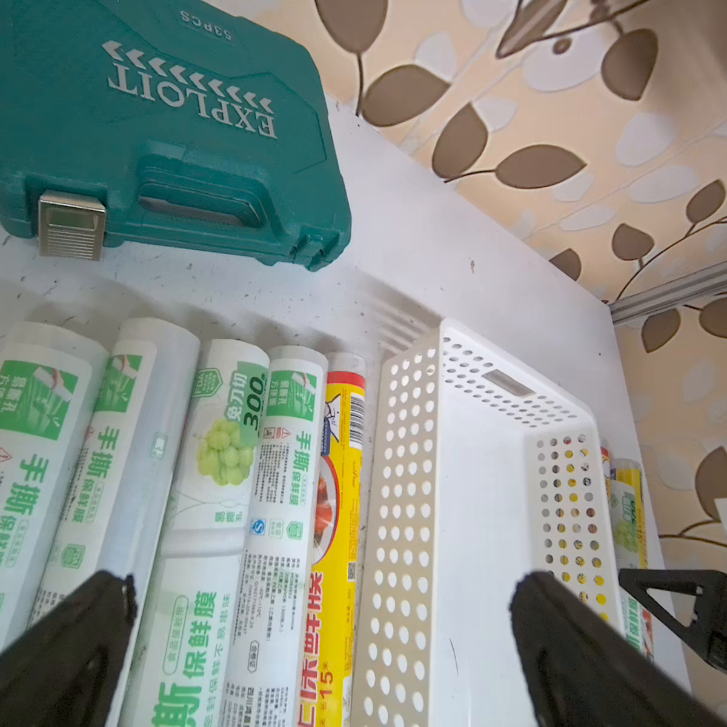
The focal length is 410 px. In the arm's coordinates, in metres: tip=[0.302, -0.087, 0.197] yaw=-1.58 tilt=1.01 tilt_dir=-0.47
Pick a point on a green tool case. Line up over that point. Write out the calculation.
Green tool case: at (149, 114)
Spot straight below the gripper: (154, 565)
Error right in the picture ≈ -0.046 m
Error up in the picture ≈ 0.244 m
Picture right, in the arm's axes = (cos(yaw), sin(yaw)) = (cos(-1.58), sin(-1.58)) = (-0.009, -1.000)
Picture up, in the arm's axes = (-sin(yaw), cos(yaw)) = (1.000, -0.009)
Move = error right × picture right + error up × picture up = -0.046 × (-0.009, -1.000) + 0.244 × (1.000, -0.009) = (0.244, 0.044) m
Goal = tip + move = (0.302, -0.087) + (0.244, 0.044) = (0.546, -0.043) m
Length of the move = √(0.244² + 0.044²) = 0.248 m
Already lined up (within 0.02 m)? 0.248 ≥ 0.02, so no
